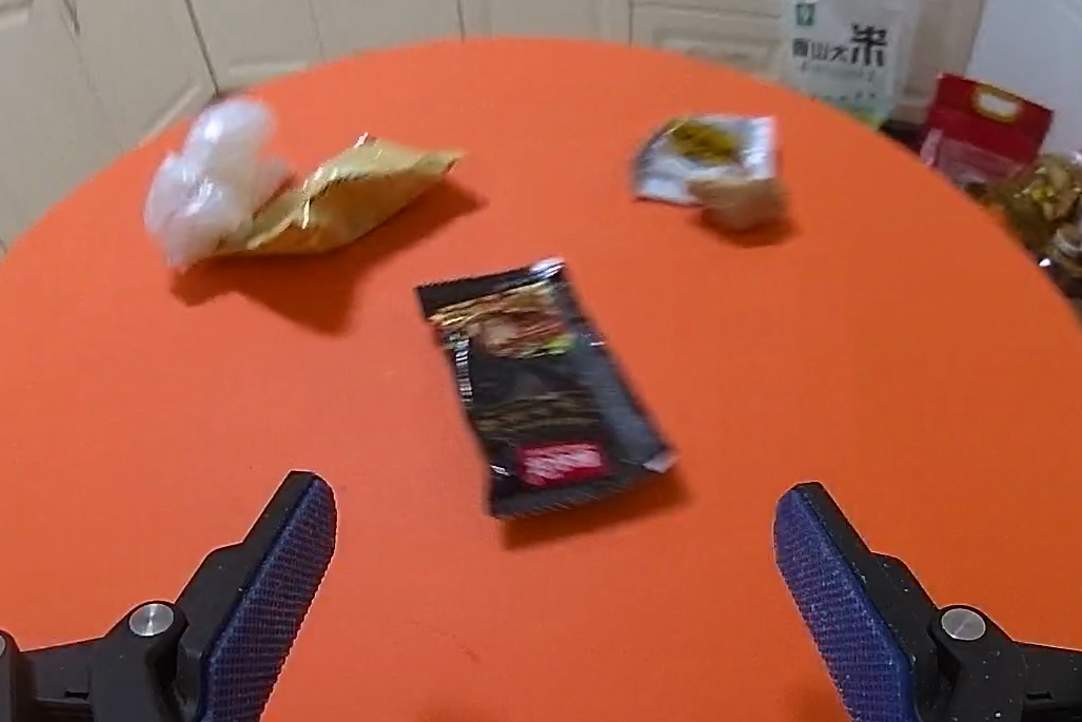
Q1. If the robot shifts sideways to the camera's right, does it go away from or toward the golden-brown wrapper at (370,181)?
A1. Away from.

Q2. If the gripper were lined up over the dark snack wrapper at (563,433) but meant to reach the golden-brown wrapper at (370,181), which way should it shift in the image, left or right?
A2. Left.

